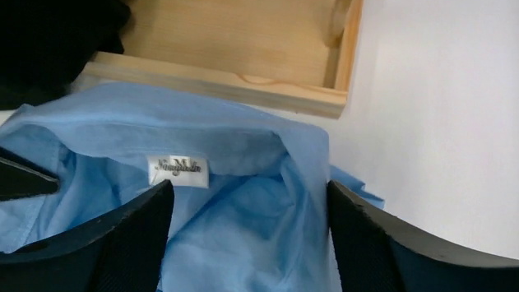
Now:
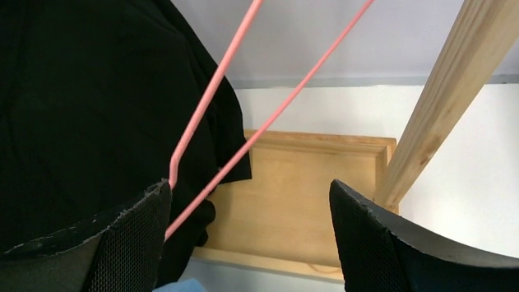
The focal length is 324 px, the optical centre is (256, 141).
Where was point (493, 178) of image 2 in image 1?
[484, 1]
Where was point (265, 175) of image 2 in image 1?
out of view
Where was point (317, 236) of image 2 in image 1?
[257, 55]
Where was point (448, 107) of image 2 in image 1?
out of view
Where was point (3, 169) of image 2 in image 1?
out of view
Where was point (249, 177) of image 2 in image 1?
out of view
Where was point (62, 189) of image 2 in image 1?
out of view
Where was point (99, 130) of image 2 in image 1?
out of view
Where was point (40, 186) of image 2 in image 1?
out of view
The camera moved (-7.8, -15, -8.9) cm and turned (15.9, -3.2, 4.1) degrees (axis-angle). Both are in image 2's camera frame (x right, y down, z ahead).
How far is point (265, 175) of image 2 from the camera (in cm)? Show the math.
In image 1: out of view, so can't triangulate
Depth ≈ 60.1 cm
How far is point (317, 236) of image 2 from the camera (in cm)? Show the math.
In image 1: (257, 55)
Lens distortion: small
With the camera's turn undone = (257, 55) rotated by (-15.9, 3.2, -4.1) degrees = (272, 146)
Parallax in y = 146 − 236 = -90 px
Pixels from centre = 146 − 141 = 5 px
Depth = (focal length × move down − pixels from centre × move ahead) / parallax = (324 × (-15) − 5 × (-8.9)) / (-90) = (-4860 − (-44.5)) / (-90) = -4815.5 / (-90) = 53.5 cm
